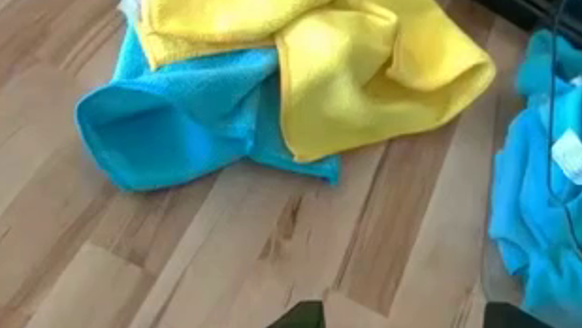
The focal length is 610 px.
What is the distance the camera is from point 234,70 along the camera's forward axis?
37.3 centimetres

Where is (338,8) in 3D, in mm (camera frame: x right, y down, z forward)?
(34, -107, 437)

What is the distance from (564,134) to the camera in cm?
34.7

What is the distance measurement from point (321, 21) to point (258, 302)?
0.616ft

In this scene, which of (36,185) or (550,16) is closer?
(36,185)

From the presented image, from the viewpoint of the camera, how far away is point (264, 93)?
389mm

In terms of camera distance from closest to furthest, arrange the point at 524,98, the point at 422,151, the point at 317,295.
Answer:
the point at 317,295
the point at 422,151
the point at 524,98

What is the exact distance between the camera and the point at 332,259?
1.245 ft

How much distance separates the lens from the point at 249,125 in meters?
0.37

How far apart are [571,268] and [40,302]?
0.29m

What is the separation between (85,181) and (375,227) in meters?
0.18

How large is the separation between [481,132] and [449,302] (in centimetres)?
14.5

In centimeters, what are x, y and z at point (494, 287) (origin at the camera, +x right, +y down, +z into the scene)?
(13.9, 8.4, 39.9)

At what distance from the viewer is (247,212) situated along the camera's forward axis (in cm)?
38.1

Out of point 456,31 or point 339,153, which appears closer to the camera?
point 339,153

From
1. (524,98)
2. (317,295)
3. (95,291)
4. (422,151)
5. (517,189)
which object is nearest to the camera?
(95,291)

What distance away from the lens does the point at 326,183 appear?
40.5 cm

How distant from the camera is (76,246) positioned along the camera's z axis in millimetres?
344

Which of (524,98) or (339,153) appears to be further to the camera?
(524,98)

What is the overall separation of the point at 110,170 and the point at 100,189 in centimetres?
1.8

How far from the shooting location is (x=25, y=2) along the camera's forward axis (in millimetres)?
412

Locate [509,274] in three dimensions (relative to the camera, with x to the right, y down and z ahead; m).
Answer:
(0.152, 0.076, 0.405)

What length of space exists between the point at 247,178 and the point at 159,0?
0.391 feet
